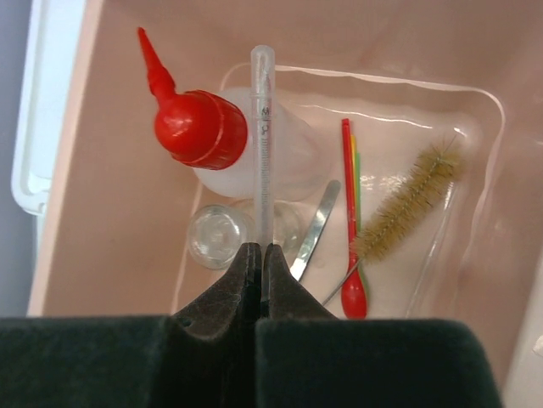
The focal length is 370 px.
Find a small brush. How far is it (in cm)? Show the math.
Location: (406, 206)
Edges: (376, 211), (407, 235)
Span in pixels = √((407 − 376)² + (235 − 211)²) = 39 px
Physical span ≈ 2.6 cm
Depth = focal length × physical span / span in pixels = 370 × 2.6 / 39 = 24.7 cm
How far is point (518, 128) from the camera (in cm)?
16.0
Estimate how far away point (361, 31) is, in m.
0.17
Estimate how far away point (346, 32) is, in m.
0.18
